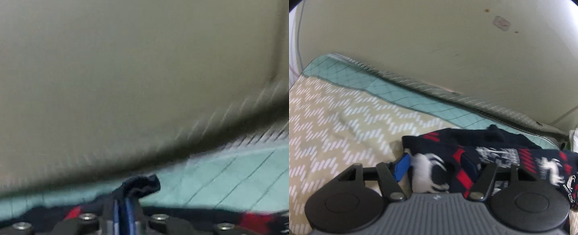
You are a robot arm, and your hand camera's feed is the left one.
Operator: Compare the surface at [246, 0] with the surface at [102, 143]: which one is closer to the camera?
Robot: the surface at [246, 0]
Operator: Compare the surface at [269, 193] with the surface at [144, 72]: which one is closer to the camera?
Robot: the surface at [269, 193]
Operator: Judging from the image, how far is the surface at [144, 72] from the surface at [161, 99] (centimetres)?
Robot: 3.7 cm
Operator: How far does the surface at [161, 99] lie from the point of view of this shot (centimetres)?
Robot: 34.6 cm
